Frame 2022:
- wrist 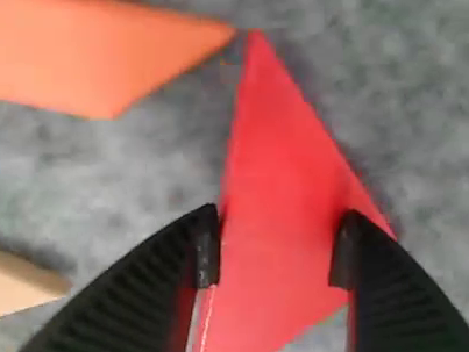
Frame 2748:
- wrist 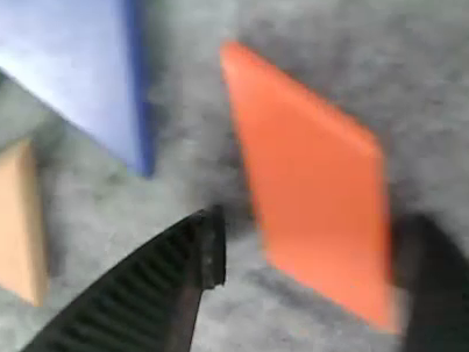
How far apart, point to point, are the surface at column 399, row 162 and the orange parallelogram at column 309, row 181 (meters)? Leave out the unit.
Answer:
0.022
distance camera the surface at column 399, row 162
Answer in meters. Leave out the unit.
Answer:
0.109
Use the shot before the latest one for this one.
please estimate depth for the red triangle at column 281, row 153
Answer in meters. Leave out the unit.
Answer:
0.114
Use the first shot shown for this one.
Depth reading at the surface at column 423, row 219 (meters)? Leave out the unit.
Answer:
0.131
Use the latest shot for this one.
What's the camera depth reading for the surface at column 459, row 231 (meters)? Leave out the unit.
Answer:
0.117
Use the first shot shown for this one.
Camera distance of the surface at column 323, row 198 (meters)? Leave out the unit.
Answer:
0.121
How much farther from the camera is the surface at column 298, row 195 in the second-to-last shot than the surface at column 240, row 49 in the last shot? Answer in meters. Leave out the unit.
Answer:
0.025
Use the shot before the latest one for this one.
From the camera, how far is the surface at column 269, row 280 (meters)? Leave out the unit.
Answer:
0.131
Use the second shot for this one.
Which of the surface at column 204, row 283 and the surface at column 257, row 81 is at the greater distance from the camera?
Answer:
surface at column 204, row 283
